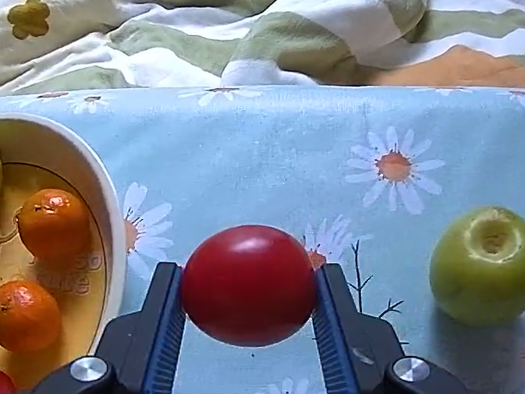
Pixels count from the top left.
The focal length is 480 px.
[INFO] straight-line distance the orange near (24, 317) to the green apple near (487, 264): 20.0 cm
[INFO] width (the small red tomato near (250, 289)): 3.1 cm
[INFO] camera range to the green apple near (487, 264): 17.1 cm
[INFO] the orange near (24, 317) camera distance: 19.2 cm
